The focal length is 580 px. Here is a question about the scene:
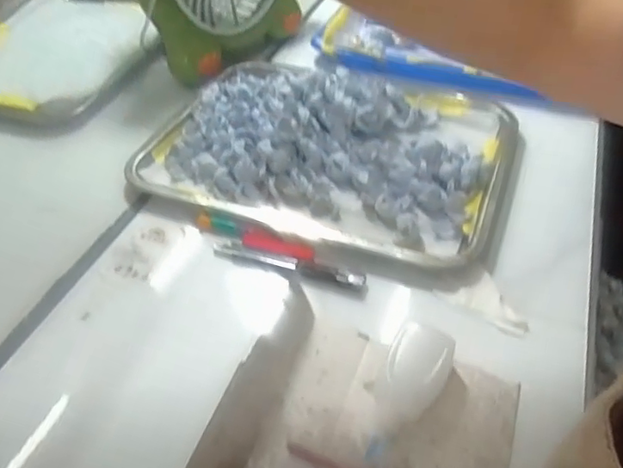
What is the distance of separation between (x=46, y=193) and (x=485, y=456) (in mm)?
476

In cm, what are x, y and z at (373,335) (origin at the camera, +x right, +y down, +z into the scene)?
(4.7, 7.7, 44.1)

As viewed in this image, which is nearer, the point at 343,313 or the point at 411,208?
the point at 343,313

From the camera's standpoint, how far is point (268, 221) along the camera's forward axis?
523mm

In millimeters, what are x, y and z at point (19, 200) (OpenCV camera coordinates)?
(-294, -33, 585)

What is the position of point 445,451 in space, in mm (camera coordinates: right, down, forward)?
(86, 140, 374)

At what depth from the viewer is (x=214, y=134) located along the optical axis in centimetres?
60.2

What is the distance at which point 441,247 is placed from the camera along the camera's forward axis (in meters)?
0.50

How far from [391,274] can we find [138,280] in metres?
0.21

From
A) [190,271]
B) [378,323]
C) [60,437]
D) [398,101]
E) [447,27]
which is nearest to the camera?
[447,27]

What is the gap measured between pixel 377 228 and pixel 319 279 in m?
0.08

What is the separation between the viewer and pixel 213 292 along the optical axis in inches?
18.98

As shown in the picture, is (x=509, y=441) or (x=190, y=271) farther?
(x=190, y=271)

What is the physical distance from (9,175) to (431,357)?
0.47 metres

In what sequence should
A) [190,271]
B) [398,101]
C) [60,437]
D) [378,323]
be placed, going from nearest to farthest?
[60,437] → [378,323] → [190,271] → [398,101]

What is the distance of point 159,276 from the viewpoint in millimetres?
494

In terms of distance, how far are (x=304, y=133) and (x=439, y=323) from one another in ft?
0.78

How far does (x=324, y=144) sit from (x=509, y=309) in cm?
24.4

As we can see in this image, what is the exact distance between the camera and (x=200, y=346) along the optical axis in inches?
17.84

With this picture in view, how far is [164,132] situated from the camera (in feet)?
2.01

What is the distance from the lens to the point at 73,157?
0.63m

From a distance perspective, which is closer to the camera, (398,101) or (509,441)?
(509,441)

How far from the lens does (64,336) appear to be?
44.8cm
